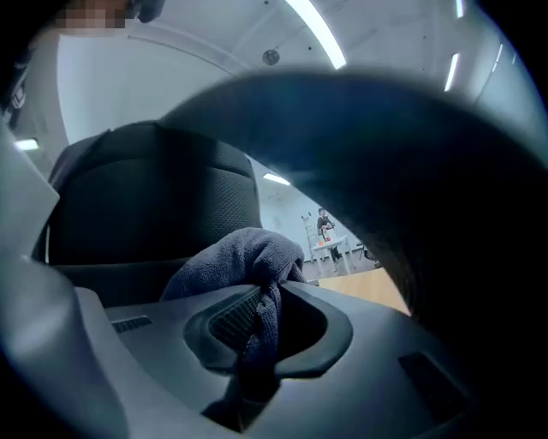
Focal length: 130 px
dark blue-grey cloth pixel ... (241,258)
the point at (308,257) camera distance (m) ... 4.867
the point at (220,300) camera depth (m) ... 0.068
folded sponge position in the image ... No folded sponge in this image.
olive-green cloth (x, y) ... Olive-green cloth not found.
